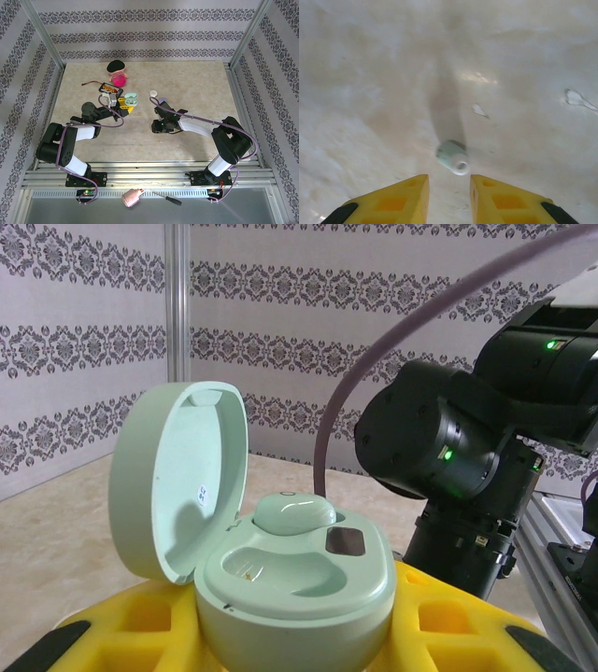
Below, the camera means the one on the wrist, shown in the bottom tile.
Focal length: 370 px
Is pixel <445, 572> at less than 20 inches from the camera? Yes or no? yes
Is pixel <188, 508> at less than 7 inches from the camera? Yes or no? yes
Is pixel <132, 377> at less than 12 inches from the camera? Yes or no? no
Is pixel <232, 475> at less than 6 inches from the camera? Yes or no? yes
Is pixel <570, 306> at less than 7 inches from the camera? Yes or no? no
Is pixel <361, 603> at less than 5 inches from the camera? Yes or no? yes
